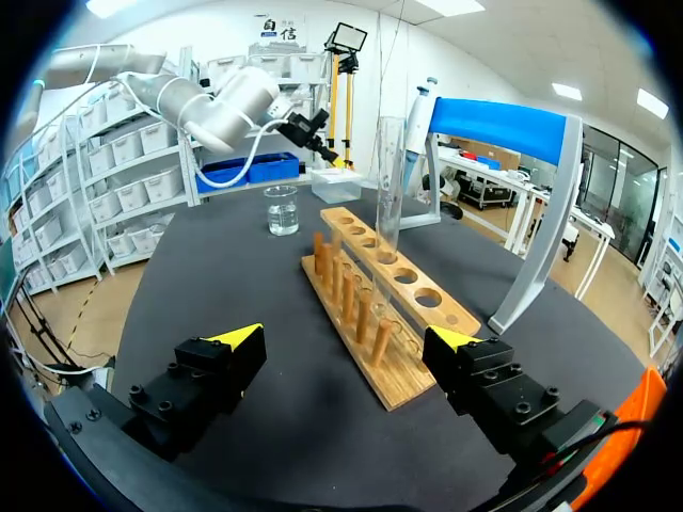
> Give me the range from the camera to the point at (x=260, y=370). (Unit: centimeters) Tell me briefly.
The point at (x=260, y=370) lies at roughly 18.6cm from the camera.
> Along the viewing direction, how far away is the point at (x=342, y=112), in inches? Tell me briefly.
The point at (x=342, y=112) lies at roughly 82.0in from the camera.
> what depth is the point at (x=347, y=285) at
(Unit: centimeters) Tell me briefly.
The camera sees the point at (x=347, y=285) at a depth of 20.6cm.
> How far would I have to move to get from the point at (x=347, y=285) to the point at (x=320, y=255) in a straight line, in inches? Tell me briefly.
The actual distance between the point at (x=347, y=285) and the point at (x=320, y=255) is close to 3.0in.
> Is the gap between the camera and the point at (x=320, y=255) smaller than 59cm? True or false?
True
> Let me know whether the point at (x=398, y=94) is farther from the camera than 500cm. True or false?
False
